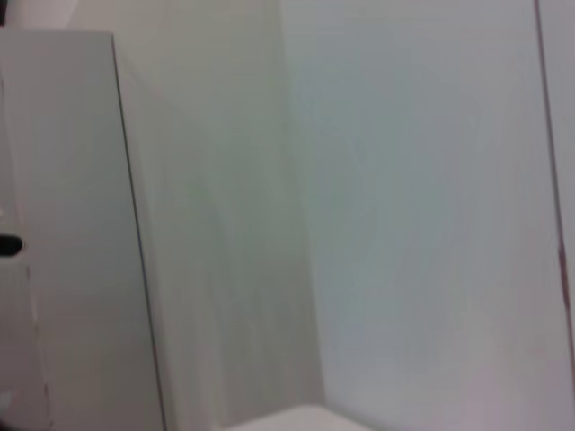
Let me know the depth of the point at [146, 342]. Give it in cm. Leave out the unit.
141.3
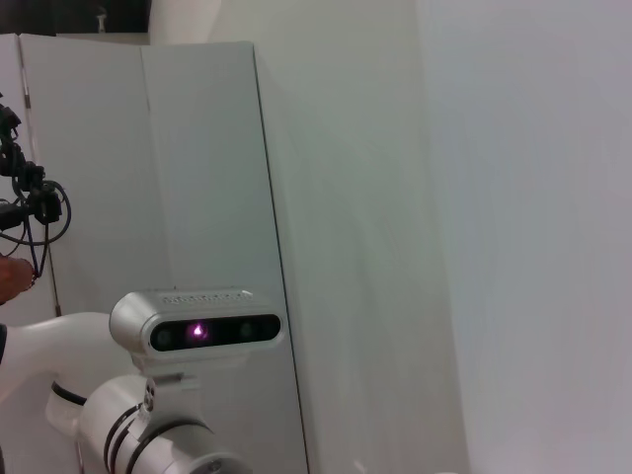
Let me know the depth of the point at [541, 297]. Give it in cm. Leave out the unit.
58.1
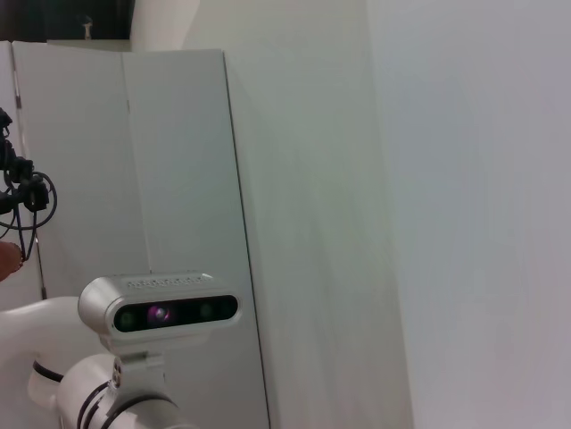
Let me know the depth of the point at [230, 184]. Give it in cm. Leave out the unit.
153.6
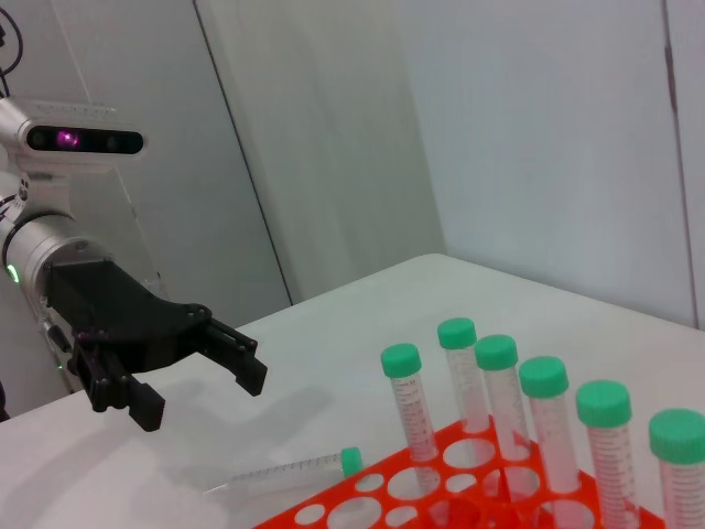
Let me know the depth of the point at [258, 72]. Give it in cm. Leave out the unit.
131.8
